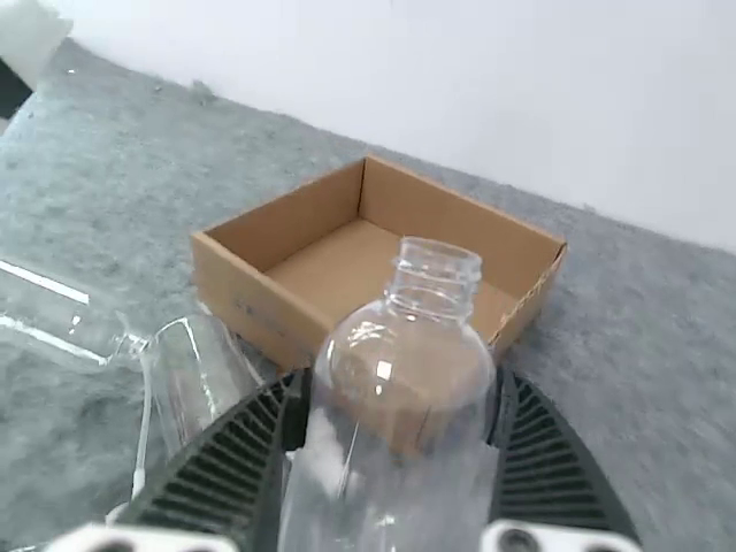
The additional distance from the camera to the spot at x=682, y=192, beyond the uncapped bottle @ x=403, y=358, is 30 centimetres.
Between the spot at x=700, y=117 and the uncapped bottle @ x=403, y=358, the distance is 38 centimetres.
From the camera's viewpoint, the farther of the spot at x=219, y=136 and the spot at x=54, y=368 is the spot at x=219, y=136.
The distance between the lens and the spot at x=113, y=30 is 60 centimetres.
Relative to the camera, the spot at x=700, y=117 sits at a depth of 39 centimetres.
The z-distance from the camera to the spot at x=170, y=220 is 38 centimetres.
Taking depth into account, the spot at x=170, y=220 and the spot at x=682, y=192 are 40 centimetres apart.
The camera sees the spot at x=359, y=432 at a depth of 12 centimetres.
